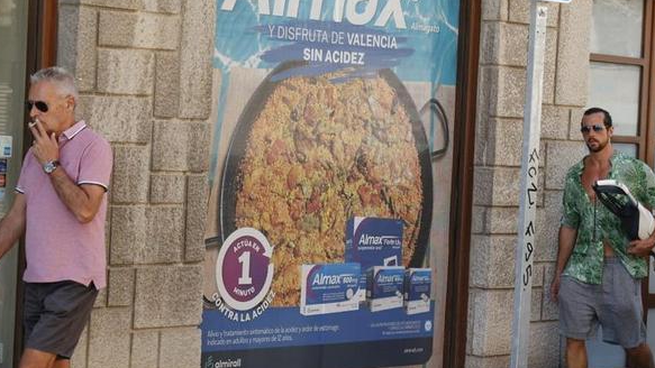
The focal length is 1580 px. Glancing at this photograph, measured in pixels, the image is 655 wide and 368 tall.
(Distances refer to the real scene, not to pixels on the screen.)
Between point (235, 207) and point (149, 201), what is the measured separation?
0.83 metres

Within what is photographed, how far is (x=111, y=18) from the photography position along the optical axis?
27.3ft

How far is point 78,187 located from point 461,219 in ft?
12.8

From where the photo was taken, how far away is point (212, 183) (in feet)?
30.0

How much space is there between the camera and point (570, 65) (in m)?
11.0

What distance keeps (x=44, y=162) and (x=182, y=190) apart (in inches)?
60.5

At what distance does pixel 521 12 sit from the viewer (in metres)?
10.6

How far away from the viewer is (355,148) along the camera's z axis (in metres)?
9.89

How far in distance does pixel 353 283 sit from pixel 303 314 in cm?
44

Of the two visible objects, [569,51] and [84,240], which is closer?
[84,240]

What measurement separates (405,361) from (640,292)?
195 cm

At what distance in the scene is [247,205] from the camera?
367 inches

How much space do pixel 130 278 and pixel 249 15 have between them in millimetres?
1821

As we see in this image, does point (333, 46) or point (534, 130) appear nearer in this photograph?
point (534, 130)

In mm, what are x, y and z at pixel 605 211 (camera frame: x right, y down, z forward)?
(1797, 178, 10207)

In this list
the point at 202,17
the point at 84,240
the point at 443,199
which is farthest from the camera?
the point at 443,199

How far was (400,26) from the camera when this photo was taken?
33.4 ft

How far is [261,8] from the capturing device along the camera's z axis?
9.34 metres

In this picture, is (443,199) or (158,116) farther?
(443,199)

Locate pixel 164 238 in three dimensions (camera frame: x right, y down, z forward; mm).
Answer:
(-882, 295, 8570)

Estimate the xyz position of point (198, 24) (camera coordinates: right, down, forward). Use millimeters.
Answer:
(-710, -880, 8700)

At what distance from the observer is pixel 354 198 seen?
32.5 feet

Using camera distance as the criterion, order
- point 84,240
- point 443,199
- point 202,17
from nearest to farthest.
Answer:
point 84,240, point 202,17, point 443,199
